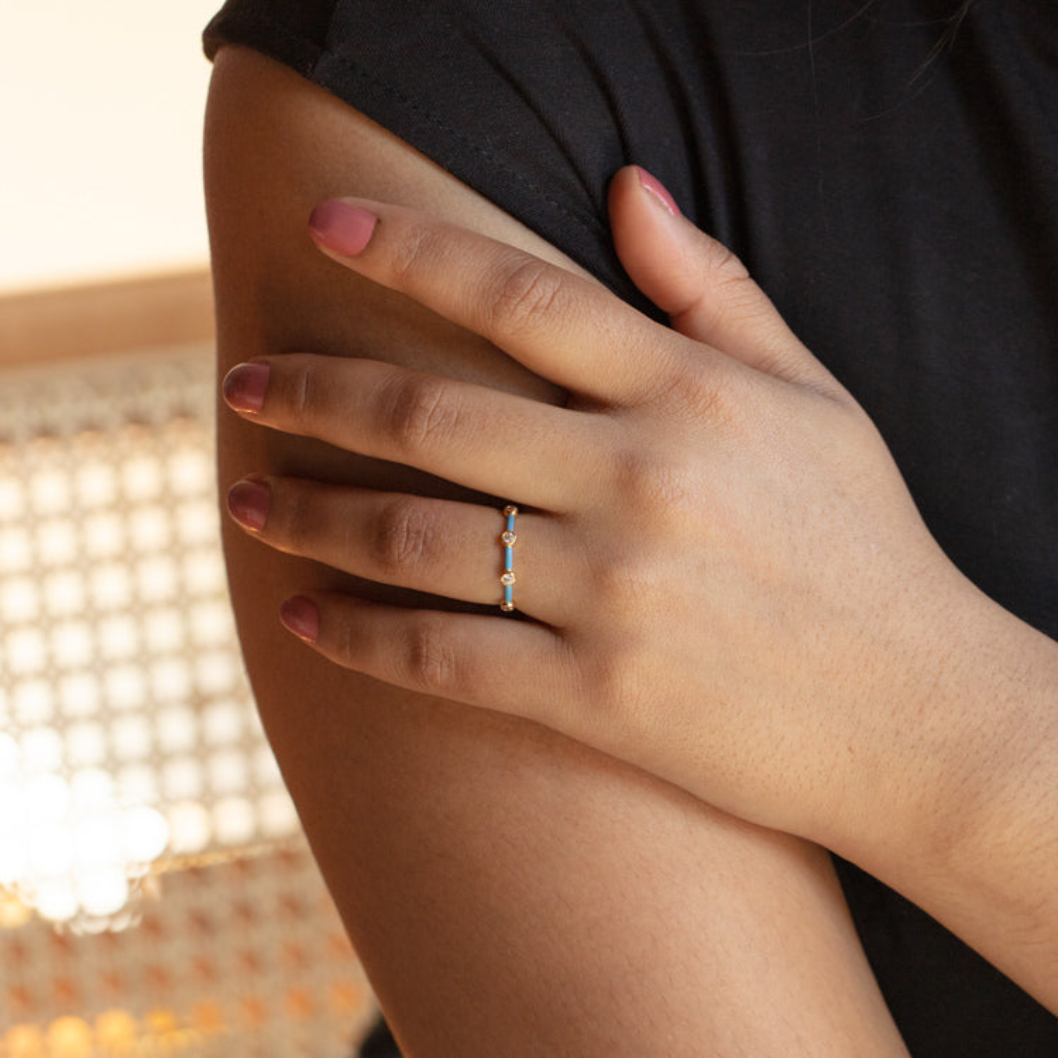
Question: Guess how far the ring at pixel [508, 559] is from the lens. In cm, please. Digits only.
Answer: 29.1

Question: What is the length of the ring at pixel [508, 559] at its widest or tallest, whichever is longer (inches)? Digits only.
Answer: 0.7

